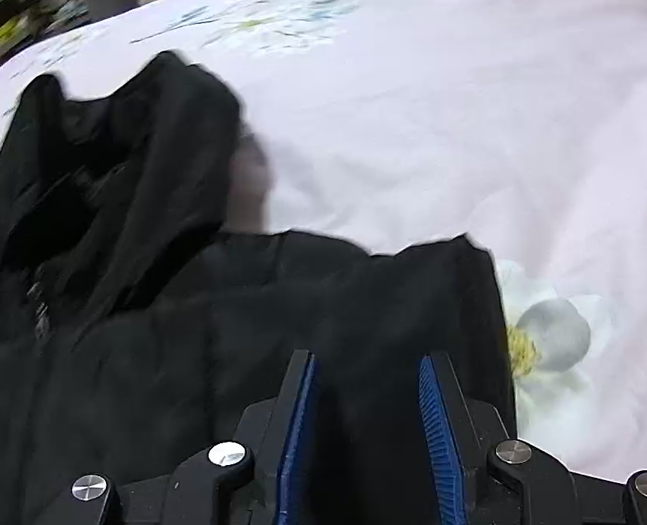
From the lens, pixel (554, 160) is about 26.4 cm away.
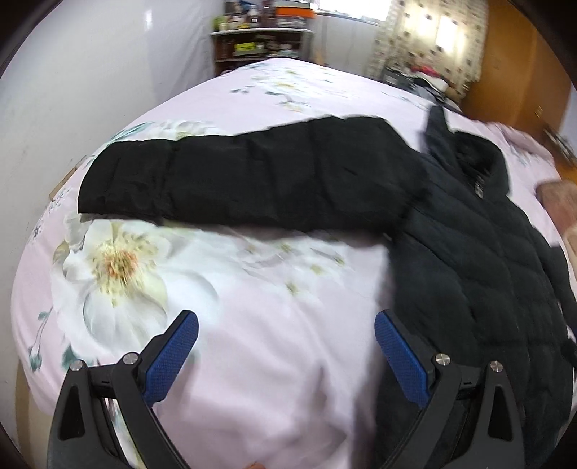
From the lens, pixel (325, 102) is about 44.1 cm away.
